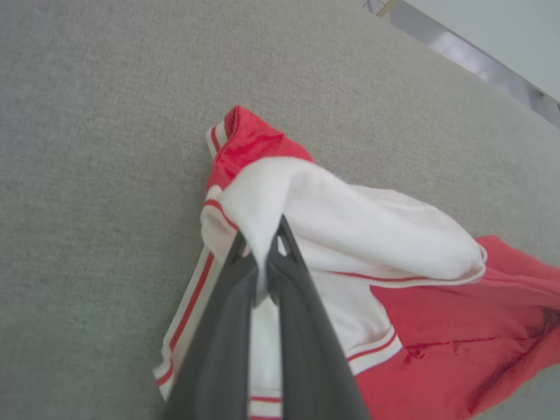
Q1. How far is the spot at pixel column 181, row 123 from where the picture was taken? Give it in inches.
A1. 7

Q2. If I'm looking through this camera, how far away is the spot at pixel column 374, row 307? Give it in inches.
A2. 8

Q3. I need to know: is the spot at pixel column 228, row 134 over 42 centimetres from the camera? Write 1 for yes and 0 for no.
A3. 0

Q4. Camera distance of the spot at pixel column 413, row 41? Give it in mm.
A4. 356

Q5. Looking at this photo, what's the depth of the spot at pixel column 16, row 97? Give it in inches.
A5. 6

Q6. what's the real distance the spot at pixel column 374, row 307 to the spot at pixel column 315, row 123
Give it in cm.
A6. 14

